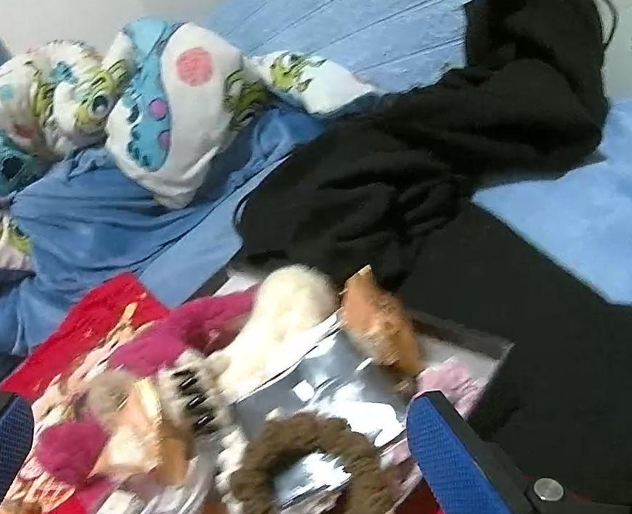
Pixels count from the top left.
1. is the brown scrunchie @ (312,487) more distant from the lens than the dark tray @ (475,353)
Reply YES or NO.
NO
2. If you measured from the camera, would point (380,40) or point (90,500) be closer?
Point (90,500)
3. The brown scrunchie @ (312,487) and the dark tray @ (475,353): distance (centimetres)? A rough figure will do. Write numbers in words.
Ten centimetres
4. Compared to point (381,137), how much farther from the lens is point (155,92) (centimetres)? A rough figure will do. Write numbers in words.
Thirty-nine centimetres
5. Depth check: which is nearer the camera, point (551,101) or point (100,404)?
Point (100,404)
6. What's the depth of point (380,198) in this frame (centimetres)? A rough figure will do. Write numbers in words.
Thirty-five centimetres
